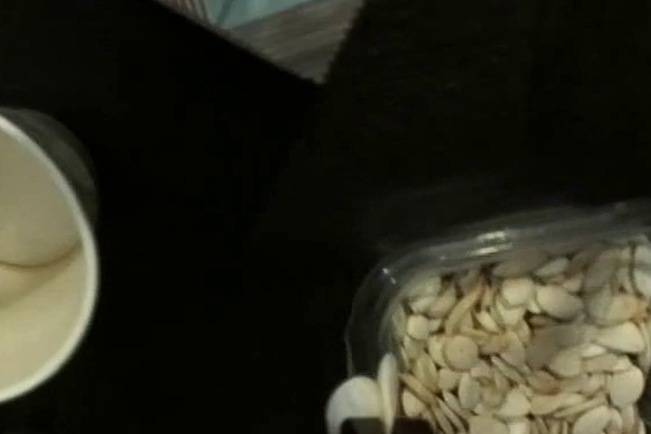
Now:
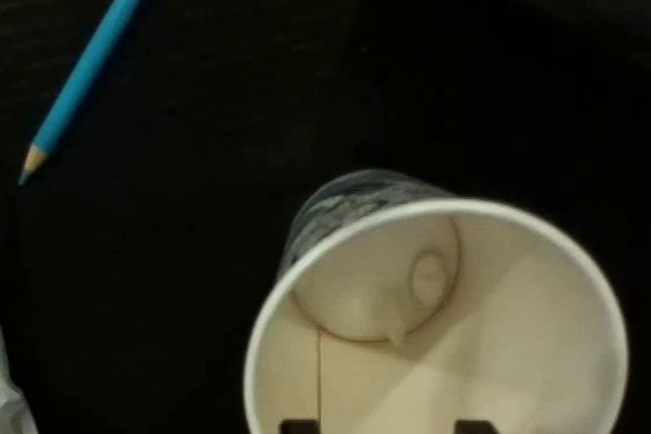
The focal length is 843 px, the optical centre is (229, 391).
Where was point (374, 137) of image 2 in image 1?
[15, 79]
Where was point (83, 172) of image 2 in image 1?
out of view
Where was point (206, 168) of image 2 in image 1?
out of view
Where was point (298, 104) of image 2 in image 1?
out of view
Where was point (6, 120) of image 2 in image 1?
out of view
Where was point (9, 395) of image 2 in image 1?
out of view
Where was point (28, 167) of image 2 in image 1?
out of view
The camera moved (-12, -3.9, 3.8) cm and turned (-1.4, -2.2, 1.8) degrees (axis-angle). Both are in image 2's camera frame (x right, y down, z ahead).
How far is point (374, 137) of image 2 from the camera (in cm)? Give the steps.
In image 1: (15, 79)
Lens distortion: small
With the camera's turn undone = (15, 79) rotated by (1.4, 2.2, -1.8) degrees = (37, 65)
Shift in x = 37 - 374 = -337 px
Pixels from centre = 37 - 229 = -192 px
Depth = (focal length · move right - pixels from centre · move ahead) / shift = (843 · (-12) - (-192) · 3.8) / (-337) = (-10116 - (-729.6)) / (-337) = -9386.4 / (-337) = 27.9 cm
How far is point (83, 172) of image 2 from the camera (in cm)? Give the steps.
In image 1: out of view, so can't triangulate
Depth ≈ 28.6 cm
